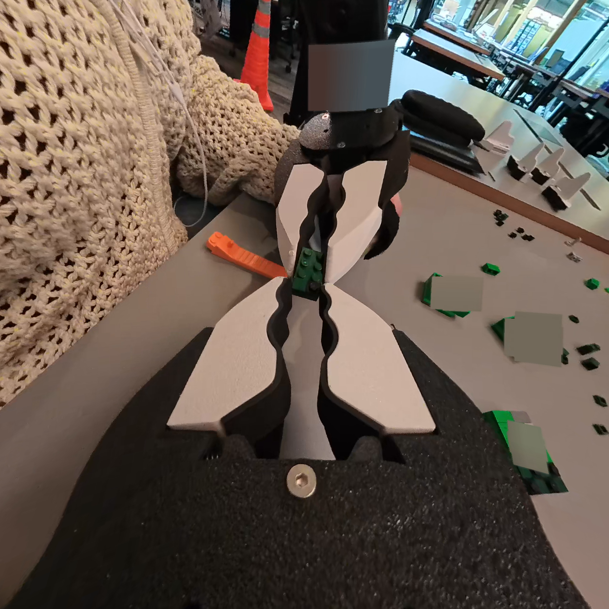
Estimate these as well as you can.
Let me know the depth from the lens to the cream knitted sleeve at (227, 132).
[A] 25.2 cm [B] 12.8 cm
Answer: [A]
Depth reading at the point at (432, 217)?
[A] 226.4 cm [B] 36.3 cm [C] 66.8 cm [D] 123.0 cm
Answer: [B]
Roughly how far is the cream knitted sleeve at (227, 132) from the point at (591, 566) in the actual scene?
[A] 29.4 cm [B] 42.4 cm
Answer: [B]
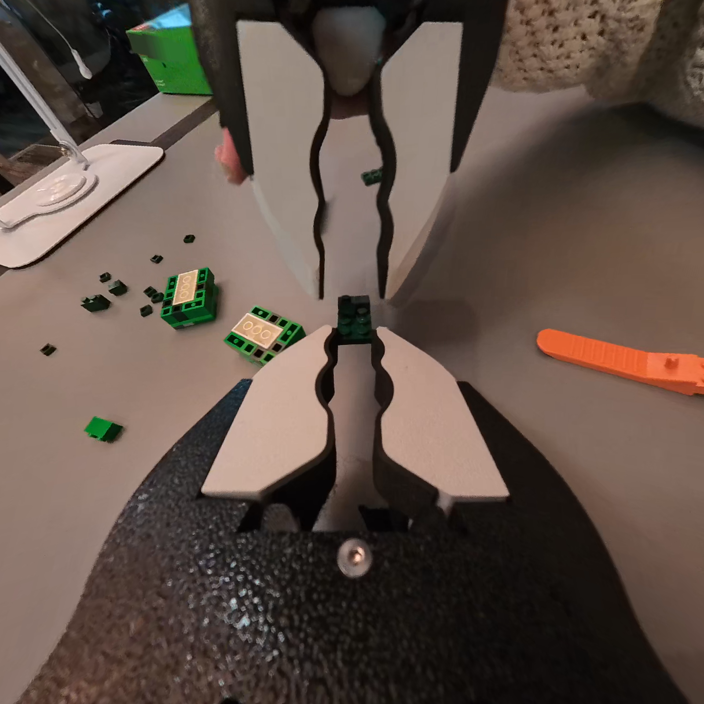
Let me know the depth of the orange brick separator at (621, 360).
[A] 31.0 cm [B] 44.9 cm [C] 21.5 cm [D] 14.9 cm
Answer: [D]
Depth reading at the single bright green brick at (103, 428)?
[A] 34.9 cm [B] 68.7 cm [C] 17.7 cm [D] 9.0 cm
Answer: [C]
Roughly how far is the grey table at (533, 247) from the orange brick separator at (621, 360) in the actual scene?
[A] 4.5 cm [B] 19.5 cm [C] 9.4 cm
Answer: [C]
